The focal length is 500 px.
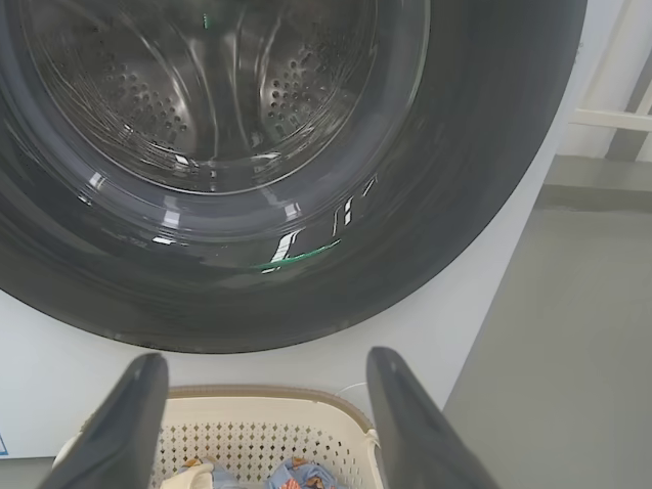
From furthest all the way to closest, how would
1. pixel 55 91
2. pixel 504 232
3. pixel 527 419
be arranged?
pixel 527 419 > pixel 504 232 > pixel 55 91

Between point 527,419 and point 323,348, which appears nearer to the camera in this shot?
point 323,348

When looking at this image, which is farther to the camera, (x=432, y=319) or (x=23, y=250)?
(x=432, y=319)

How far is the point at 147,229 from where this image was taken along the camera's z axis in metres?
0.409

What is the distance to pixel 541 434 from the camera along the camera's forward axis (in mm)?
694

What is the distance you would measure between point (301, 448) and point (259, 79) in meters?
0.380

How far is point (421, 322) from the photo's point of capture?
1.725 ft

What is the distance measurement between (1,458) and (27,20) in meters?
0.459

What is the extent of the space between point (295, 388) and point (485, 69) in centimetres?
35.3

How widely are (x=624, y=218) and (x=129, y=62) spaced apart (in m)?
1.323

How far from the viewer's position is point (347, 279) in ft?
1.386

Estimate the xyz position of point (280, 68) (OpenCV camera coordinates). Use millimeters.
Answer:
(-35, -136, 397)

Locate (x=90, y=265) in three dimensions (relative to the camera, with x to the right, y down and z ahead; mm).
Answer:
(-182, 16, 379)

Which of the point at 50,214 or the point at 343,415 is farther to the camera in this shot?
the point at 343,415

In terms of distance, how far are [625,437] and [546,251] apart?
0.491m

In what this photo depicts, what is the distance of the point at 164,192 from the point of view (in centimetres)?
42.2

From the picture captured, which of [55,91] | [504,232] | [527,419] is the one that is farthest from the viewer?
[527,419]

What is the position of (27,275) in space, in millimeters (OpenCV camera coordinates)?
(-227, 24, 366)

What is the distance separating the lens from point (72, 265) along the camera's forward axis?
1.226 feet

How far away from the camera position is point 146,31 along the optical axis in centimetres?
36.4

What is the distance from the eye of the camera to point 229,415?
520mm

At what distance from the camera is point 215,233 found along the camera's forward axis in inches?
16.92

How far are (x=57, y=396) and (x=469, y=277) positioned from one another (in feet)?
1.386
